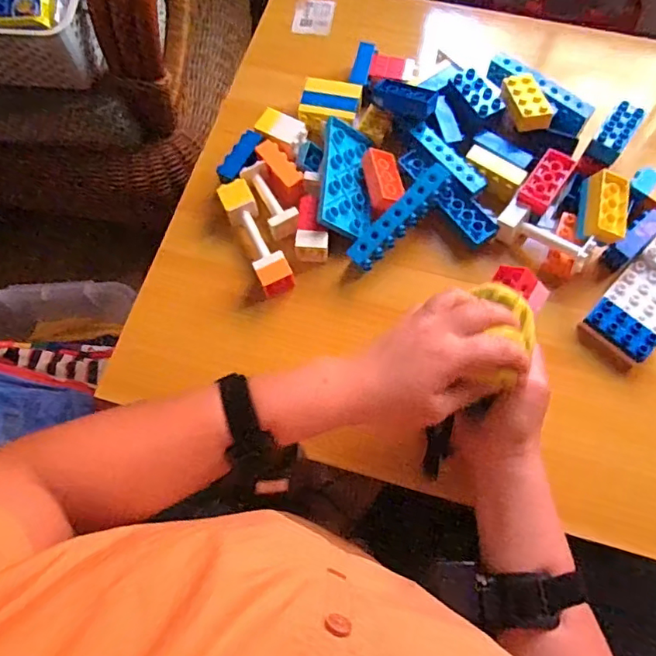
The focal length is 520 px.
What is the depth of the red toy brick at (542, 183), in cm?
53.4
